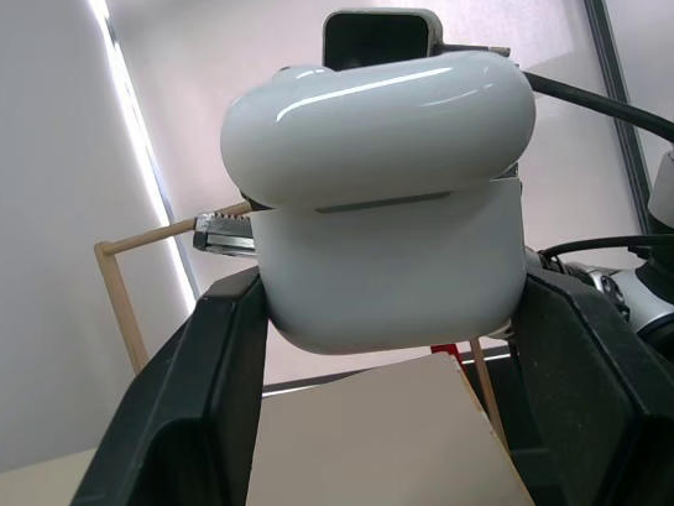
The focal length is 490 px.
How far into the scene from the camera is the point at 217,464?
6.4 cm

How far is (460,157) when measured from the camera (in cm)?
7.4

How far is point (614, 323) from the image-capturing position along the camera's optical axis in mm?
69

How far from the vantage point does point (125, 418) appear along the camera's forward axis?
2.44 inches

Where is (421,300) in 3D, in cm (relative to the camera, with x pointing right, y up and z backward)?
(1.5, -0.9, -8.8)

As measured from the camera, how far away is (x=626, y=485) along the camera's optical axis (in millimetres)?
64

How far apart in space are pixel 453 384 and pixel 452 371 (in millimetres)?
39

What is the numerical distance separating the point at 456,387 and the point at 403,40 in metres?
0.47

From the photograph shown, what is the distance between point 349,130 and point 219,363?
1.50 inches

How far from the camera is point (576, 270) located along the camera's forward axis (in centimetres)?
32.0

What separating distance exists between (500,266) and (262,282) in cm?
4.4

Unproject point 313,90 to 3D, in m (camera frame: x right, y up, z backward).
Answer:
(-0.003, 0.024, -0.073)

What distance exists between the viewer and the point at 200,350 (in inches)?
2.71

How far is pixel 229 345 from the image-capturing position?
71 millimetres

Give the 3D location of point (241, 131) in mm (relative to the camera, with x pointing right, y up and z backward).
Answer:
(-14, 18, -74)

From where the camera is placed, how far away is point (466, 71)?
7.1 cm

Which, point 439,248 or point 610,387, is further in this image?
point 439,248

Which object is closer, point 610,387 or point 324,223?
point 610,387
